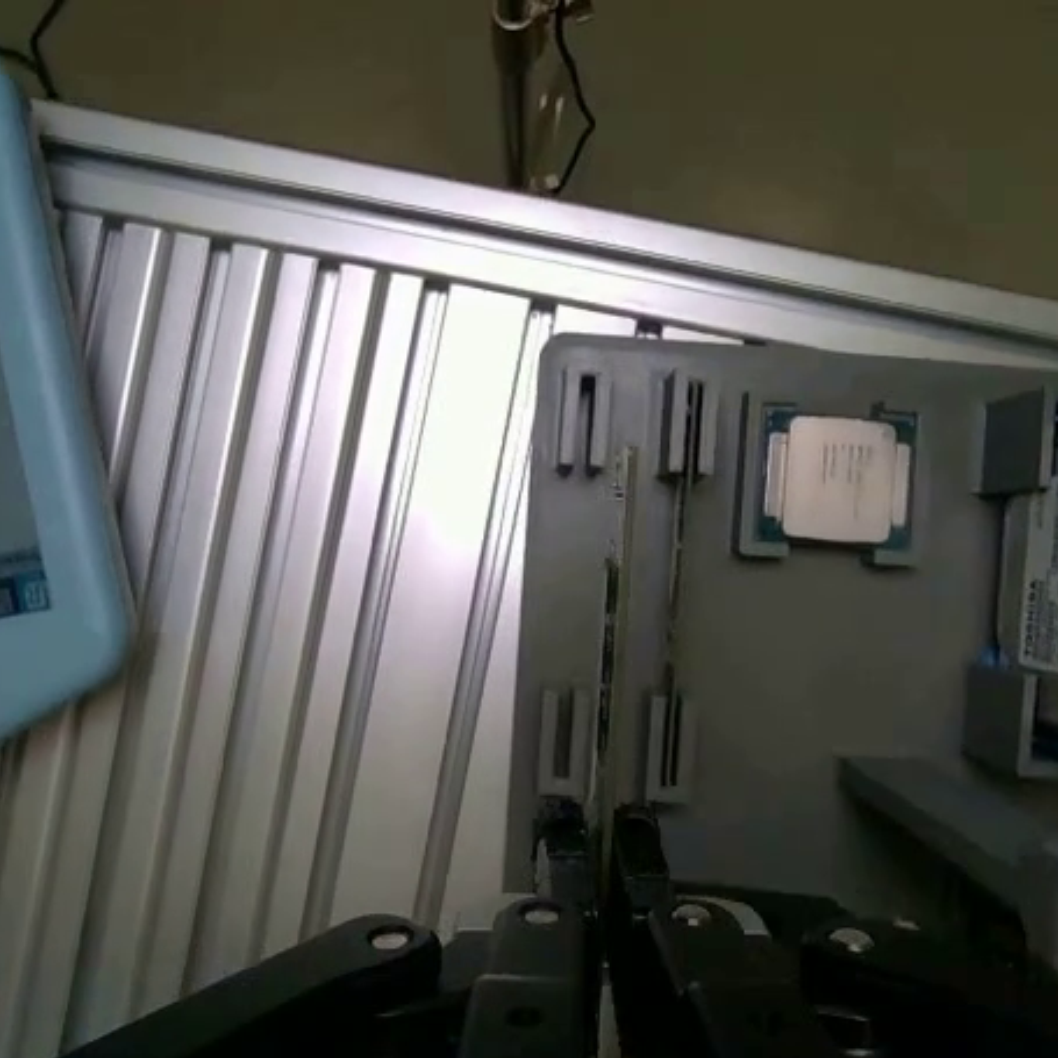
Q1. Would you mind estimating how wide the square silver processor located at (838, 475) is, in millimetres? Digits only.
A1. 50

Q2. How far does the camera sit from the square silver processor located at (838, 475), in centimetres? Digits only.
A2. 30.9

